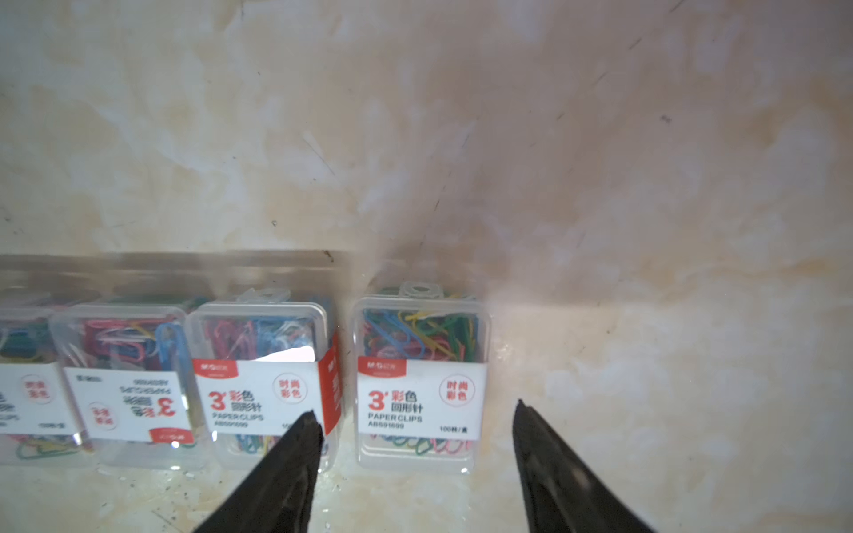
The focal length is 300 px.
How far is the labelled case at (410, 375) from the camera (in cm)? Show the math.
Physical size ≈ 4.7 cm
Endpoints: (358, 373), (485, 380)
Size in the image = sqrt((485 - 358)^2 + (380 - 373)^2) = 127 px
Depth = focal length * physical size / size in the image = 300 * 4.7 / 127 = 11.1 cm
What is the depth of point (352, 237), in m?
0.124
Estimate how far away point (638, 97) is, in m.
0.107
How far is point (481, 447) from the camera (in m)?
0.150
